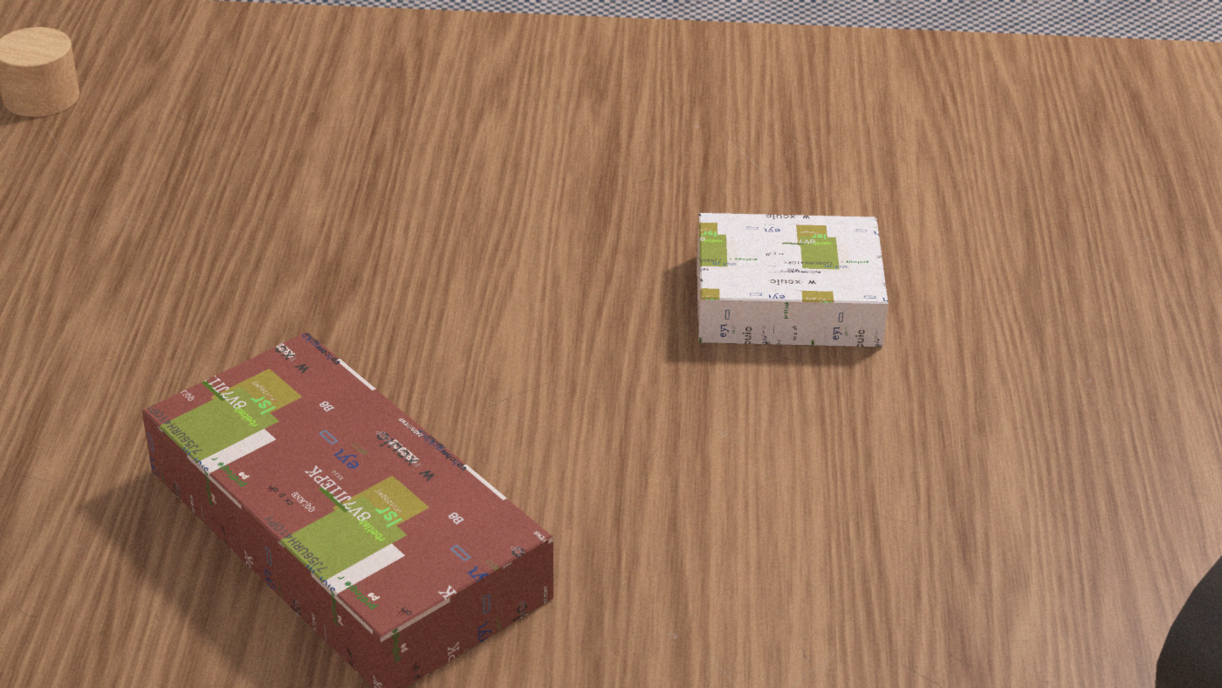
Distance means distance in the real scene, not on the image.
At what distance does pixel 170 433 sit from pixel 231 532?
0.170ft

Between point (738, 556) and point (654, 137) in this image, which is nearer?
point (738, 556)

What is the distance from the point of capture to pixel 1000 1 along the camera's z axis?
299.2 cm

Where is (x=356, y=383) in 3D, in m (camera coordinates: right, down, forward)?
(-0.113, 0.018, 0.935)

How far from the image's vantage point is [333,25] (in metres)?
1.252

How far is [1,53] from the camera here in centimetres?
115.8

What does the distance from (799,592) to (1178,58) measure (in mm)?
511

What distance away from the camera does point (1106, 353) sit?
1.019 metres

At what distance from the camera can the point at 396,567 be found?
2.773ft

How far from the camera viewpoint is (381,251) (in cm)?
107.6

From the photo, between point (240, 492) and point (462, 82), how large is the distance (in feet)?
1.298

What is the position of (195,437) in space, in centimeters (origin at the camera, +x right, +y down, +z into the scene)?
(-17.9, 4.0, 90.5)

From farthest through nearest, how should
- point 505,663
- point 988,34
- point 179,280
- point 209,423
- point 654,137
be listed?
point 988,34 > point 654,137 > point 179,280 > point 209,423 > point 505,663

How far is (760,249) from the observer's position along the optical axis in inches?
40.73

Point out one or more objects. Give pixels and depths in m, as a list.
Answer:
- cylinder (37, 72): 1.152 m

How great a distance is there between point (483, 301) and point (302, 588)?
0.757 feet

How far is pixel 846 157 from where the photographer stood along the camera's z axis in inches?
45.26

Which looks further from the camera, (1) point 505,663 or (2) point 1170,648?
(1) point 505,663
